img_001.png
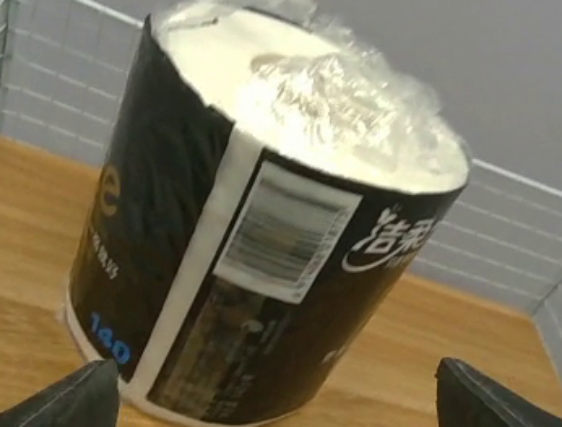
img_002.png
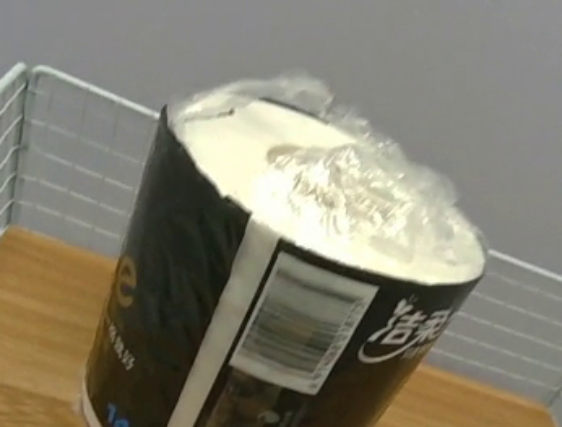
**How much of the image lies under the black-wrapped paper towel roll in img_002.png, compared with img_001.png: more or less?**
Less

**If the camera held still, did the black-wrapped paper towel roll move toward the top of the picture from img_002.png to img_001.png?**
Yes

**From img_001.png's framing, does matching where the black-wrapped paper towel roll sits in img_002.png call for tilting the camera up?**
Yes

